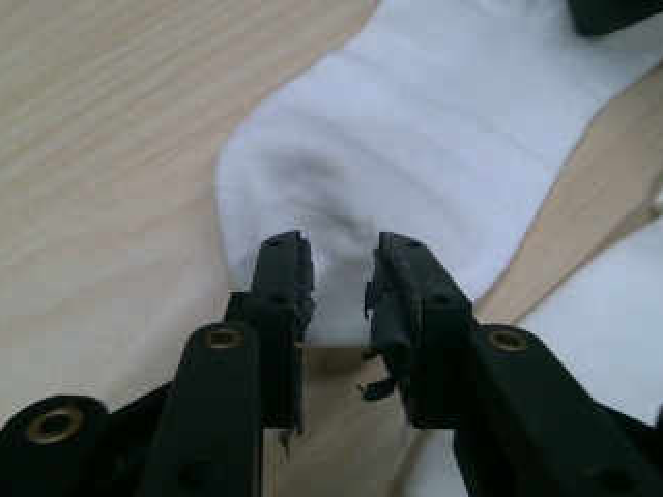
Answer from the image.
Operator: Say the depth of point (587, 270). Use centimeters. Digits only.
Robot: 12.7
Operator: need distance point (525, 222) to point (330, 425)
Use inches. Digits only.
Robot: 3.2
